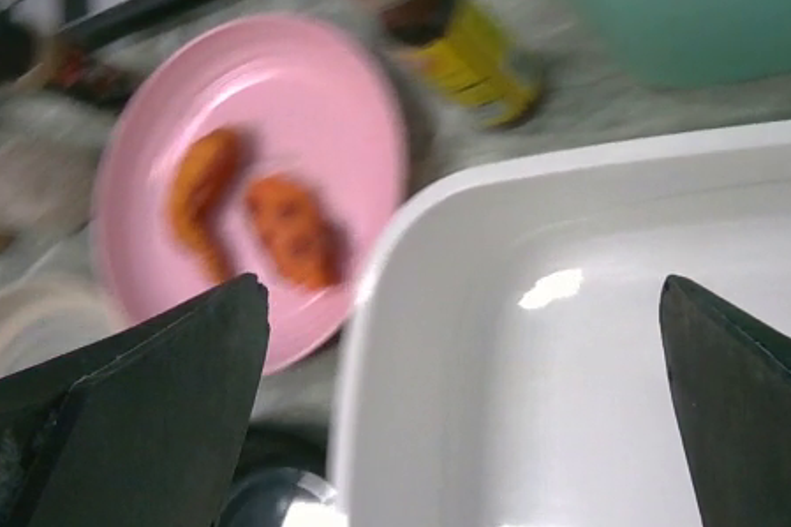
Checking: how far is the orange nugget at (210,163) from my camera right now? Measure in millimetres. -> approx. 380 millimeters
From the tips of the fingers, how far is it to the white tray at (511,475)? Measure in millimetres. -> approx. 195 millimeters
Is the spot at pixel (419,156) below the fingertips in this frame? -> no
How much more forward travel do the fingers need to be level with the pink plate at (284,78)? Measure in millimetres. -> approx. 227 millimeters
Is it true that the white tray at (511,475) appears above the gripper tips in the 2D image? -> no
